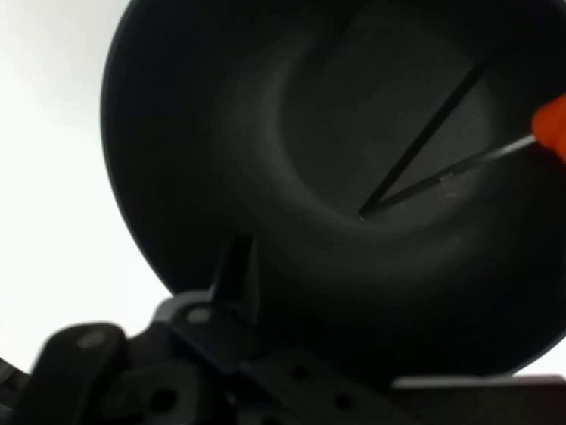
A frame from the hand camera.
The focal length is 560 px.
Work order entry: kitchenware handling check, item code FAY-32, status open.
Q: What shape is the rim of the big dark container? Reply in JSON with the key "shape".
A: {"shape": "round"}
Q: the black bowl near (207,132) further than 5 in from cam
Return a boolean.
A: true
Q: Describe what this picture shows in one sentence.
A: A black bowl on a white surface is seen from above, with a thin metal rod with an orange end reaching into it and black gripper parts at the bottom of the view.
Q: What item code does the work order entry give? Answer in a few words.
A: FAY-32
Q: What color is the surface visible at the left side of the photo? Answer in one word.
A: White
